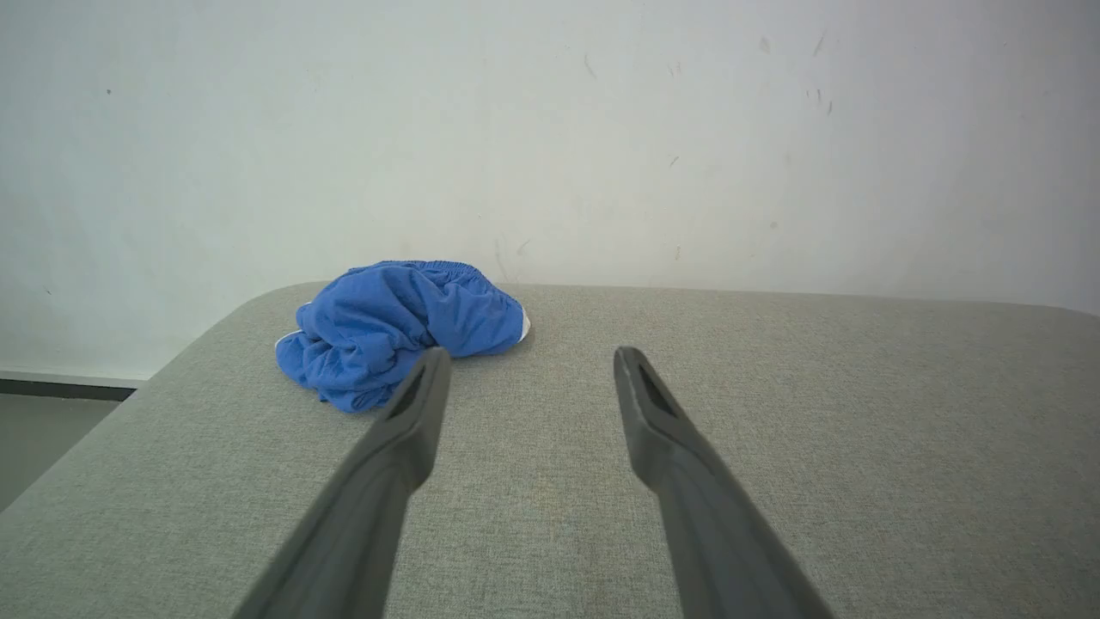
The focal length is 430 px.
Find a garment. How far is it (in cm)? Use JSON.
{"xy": [400, 327], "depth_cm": 29.5}
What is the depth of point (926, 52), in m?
0.466
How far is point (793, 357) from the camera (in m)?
0.355
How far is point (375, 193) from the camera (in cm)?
59.3
